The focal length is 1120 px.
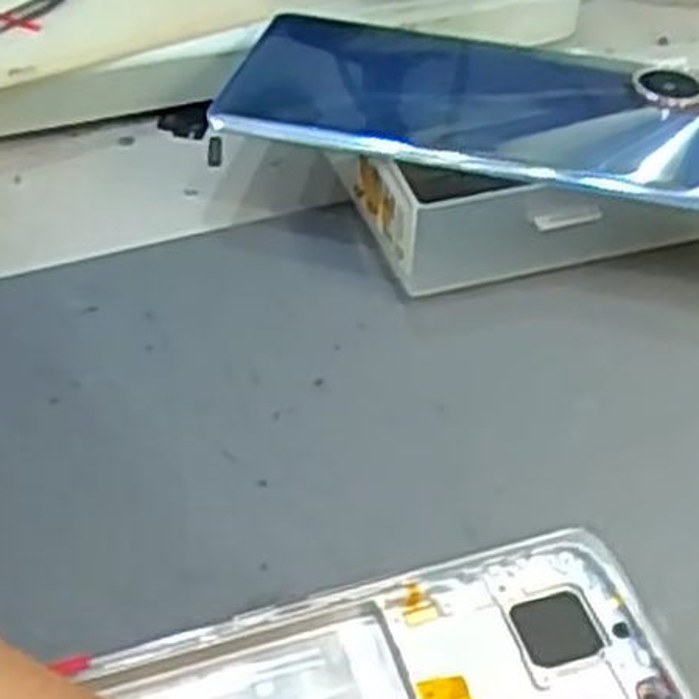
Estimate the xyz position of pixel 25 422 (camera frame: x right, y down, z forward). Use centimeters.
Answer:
(-7.3, 1.6, 25.2)

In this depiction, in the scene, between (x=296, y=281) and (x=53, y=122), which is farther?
(x=53, y=122)

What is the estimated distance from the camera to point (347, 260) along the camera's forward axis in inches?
11.55

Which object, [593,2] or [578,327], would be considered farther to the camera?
[593,2]

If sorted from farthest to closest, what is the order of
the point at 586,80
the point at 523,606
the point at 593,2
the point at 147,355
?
1. the point at 593,2
2. the point at 586,80
3. the point at 147,355
4. the point at 523,606

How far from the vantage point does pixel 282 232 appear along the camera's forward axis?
30.0 cm

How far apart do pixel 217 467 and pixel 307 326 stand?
0.046m

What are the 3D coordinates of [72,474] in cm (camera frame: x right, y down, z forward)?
(-6.0, 2.7, 24.4)

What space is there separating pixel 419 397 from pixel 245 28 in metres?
0.139

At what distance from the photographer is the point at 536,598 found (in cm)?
22.5

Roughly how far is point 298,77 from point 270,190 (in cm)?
4.0

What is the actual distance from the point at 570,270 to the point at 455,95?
0.066 m

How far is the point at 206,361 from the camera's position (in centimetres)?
26.6

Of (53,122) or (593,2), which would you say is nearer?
(53,122)

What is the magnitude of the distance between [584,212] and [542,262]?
0.061 ft

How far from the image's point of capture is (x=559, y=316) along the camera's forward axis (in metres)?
0.281

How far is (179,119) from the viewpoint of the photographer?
33.9cm

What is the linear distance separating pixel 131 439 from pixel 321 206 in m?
0.094

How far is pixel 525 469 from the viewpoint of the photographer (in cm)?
24.5

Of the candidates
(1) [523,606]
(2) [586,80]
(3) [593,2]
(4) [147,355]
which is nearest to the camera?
(1) [523,606]

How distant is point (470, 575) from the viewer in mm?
224

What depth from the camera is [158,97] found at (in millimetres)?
332

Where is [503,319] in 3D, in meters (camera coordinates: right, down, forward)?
(0.038, -0.008, 0.280)
